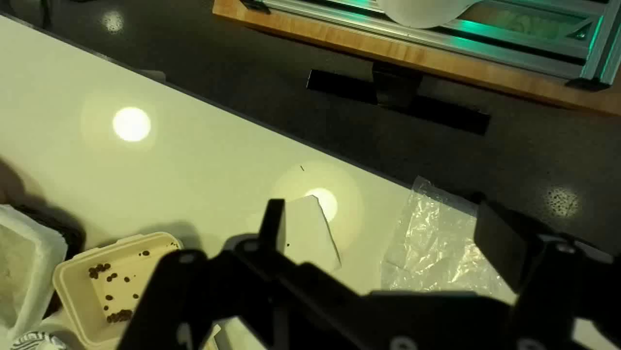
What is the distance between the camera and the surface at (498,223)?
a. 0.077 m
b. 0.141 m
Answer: b
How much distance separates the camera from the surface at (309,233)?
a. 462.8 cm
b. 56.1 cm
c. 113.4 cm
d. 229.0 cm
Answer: b
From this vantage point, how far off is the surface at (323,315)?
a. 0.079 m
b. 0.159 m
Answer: a
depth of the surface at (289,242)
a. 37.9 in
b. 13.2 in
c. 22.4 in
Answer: c
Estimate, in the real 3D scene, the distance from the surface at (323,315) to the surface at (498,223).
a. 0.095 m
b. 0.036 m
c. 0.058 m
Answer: a
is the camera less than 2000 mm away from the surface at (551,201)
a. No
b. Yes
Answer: b
